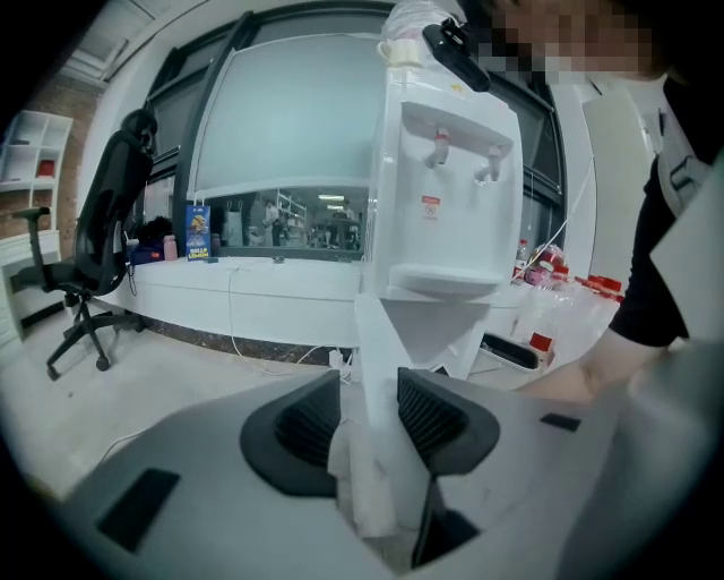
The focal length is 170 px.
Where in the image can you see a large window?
(294, 126)

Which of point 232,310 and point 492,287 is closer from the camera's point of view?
point 492,287

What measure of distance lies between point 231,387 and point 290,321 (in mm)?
332

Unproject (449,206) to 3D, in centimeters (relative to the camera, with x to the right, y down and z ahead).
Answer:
(15.6, -15.4, 28.2)

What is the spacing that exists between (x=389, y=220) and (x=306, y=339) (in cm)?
54.3

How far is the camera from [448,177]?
26.6cm

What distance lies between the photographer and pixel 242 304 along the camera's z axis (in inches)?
22.51

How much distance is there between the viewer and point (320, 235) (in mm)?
909

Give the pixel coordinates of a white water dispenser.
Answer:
(448, 194)

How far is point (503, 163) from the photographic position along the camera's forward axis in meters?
0.246

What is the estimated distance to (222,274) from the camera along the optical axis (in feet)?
1.764

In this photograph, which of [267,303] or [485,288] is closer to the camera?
[485,288]

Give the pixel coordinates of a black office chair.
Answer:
(108, 214)

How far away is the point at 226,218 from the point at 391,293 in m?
1.262

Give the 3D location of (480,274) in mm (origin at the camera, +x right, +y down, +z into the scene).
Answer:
(219, -27, 290)

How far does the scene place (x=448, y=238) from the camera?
0.977 feet

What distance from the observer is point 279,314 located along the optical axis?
1.938ft

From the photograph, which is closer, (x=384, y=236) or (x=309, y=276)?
(x=384, y=236)

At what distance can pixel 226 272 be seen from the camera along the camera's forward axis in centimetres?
53.7

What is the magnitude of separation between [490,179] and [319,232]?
82.2 centimetres
